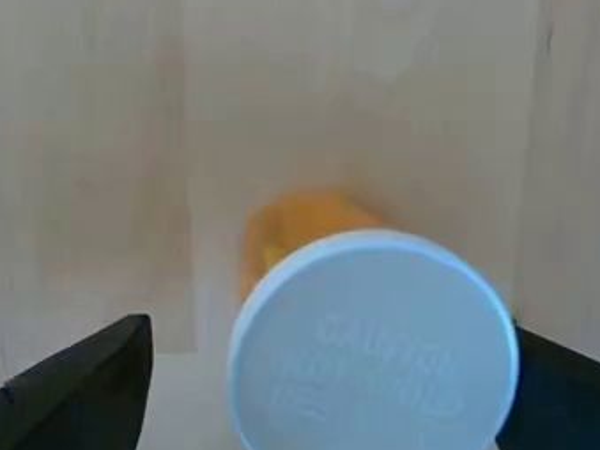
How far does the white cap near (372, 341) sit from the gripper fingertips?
28 millimeters

